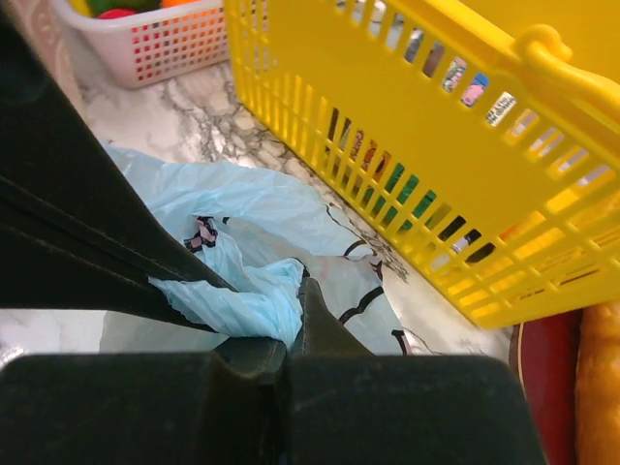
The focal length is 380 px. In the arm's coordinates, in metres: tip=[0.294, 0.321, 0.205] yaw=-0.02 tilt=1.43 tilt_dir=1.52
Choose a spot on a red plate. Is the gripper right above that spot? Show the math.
Red plate: at (545, 344)
Spot straight below the gripper: (258, 381)
Gap right in the picture ≈ 0.271 m
Gap up in the picture ≈ 0.038 m
Picture right, in the arm's axes = (cos(yaw), sin(yaw)) = (cos(-0.02), sin(-0.02)) = (1.000, -0.020)
Picture up, in the arm's axes = (-sin(yaw), cos(yaw)) = (0.020, 1.000)
Move = gap right × picture right + gap up × picture up = 0.271 × (1.000, -0.020) + 0.038 × (0.020, 1.000) = (0.272, 0.033) m
Goal = tip + move = (0.294, 0.321) + (0.272, 0.033) = (0.566, 0.354) m
Length of the move = √(0.272² + 0.033²) = 0.274 m
Lined up (within 0.02 m)? 0.274 ≥ 0.02, so no
